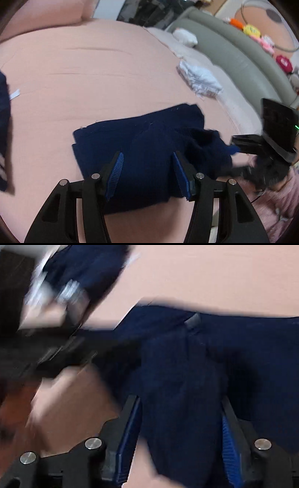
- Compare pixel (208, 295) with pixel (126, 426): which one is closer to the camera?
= pixel (126, 426)
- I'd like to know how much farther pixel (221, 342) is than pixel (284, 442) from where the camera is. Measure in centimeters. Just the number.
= 4.1
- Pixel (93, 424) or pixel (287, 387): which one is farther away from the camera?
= pixel (93, 424)
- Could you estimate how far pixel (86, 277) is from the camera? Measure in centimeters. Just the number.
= 36.2
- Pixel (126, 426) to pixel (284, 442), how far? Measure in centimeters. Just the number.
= 10.6
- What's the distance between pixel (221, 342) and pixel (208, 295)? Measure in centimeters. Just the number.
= 9.7
